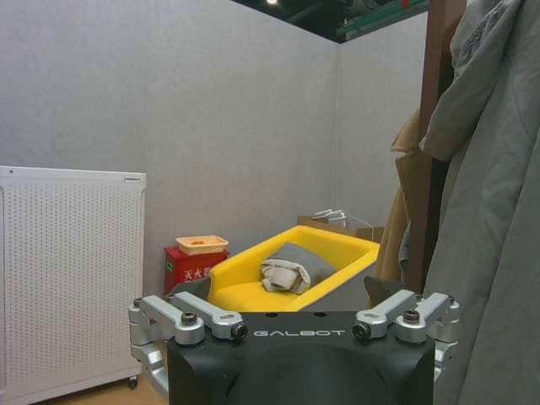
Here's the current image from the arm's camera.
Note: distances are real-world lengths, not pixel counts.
How far are point [105, 136] and point [501, 302] from each other?
Answer: roughly 1.951 metres
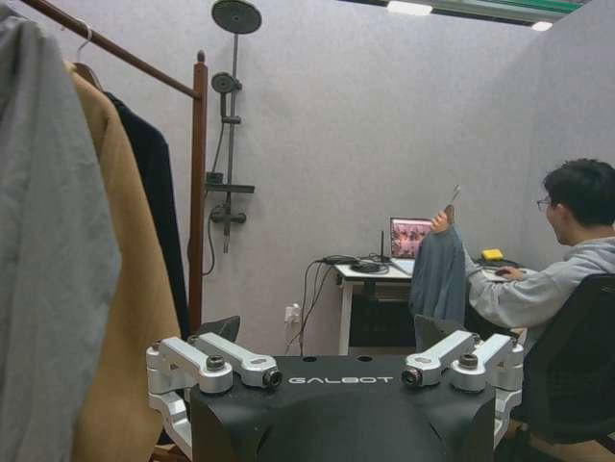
How far are point [237, 234] and point [242, 300] from each other?
Answer: roughly 0.392 metres
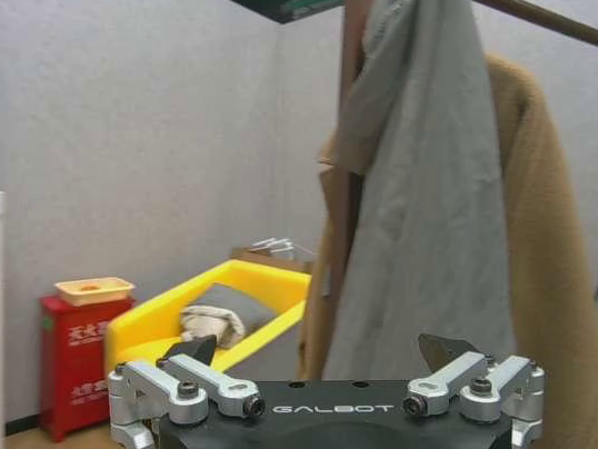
How far are point [421, 23] and point [429, 243] from each other?
Answer: roughly 0.198 metres
